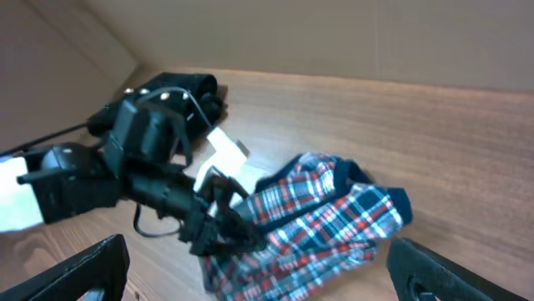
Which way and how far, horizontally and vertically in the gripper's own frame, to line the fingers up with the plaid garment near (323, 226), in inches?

It's 2.8 inches right and 5.9 inches down.

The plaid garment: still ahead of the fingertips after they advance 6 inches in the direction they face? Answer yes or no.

yes

